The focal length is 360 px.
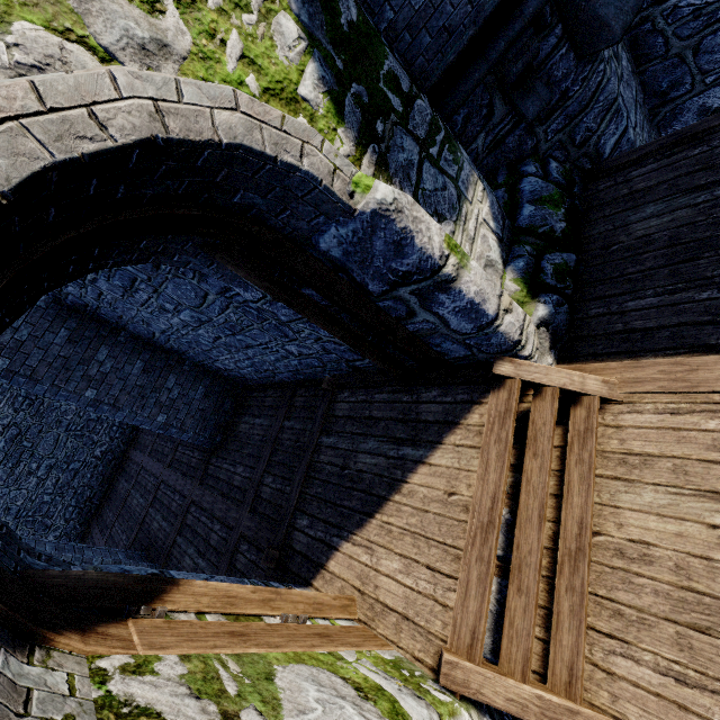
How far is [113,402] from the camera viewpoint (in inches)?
311

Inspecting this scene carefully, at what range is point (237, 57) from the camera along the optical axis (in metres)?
2.01

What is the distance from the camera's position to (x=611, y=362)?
3.43 meters

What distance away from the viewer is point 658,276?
11.5ft

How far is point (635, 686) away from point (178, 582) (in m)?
3.25

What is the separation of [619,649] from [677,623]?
432 millimetres

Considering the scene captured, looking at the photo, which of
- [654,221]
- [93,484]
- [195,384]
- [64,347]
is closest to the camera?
[654,221]

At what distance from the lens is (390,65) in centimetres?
290

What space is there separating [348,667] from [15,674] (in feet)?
6.41

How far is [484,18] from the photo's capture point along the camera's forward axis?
3.23 m

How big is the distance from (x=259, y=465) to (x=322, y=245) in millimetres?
5693

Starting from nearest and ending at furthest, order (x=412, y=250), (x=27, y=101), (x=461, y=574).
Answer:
(x=27, y=101), (x=412, y=250), (x=461, y=574)

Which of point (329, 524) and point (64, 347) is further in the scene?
point (64, 347)

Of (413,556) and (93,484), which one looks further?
(93,484)

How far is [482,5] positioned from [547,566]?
4948 millimetres

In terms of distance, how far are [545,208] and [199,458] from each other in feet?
31.8

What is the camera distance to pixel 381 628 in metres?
3.34

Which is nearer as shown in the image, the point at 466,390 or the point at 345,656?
the point at 345,656

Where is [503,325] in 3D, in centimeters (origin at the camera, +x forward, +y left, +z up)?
(328, -131, 31)

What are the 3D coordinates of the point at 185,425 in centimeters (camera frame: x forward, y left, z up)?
(882, 429, -161)

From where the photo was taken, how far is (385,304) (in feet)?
10.9

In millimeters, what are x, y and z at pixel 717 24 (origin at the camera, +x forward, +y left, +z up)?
(5004, -4965, 4668)

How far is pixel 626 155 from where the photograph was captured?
4.35 m
